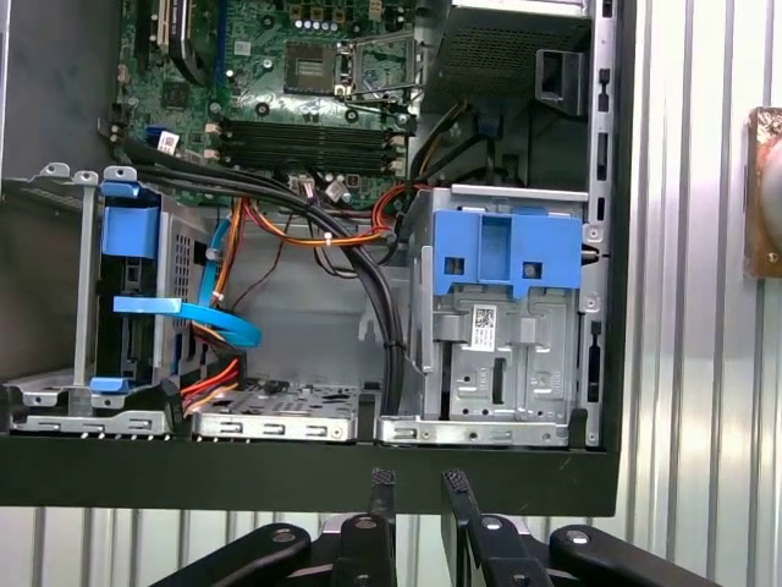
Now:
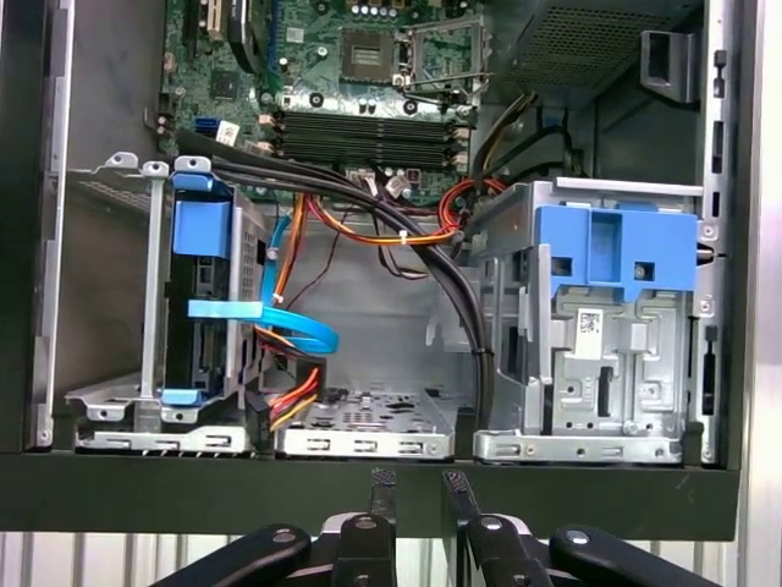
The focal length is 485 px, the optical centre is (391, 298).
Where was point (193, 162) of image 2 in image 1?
[120, 171]
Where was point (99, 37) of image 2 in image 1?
[46, 53]
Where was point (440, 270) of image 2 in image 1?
[362, 270]
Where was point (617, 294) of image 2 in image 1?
[509, 291]
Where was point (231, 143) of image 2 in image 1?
[171, 152]
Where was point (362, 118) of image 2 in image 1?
[305, 126]
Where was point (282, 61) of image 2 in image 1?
[229, 73]
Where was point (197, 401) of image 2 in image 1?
[123, 388]
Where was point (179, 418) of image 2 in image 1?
[107, 404]
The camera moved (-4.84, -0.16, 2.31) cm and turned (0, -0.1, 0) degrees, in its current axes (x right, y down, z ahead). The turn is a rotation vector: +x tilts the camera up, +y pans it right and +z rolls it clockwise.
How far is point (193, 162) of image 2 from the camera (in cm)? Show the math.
In image 1: (120, 171)
Lens distortion: small
Corrected for the turn = (120, 171) rotated by (0, 0.1, 0) degrees = (121, 171)
Shift in x = 121 - 193 = -72 px
Pixels from centre = 121 - 391 = -270 px
Depth = (focal length * move right - pixels from centre * move ahead) / shift = (485 * (-4.84) - (-270) * 2.31) / (-72) = (-2347.4 - (-623.7)) / (-72) = -1723.7 / (-72) = 23.9 cm
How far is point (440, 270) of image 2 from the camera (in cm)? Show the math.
In image 1: (362, 270)
Lens distortion: small
Corrected for the turn = (362, 270) rotated by (0, 0.1, 0) degrees = (363, 270)
Shift in x = 363 - 440 = -77 px
Pixels from centre = 363 - 391 = -28 px
Depth = (focal length * move right - pixels from centre * move ahead) / shift = (485 * (-4.84) - (-28) * 2.31) / (-77) = (-2347.4 - (-64.68)) / (-77) = -2282.72 / (-77) = 29.6 cm
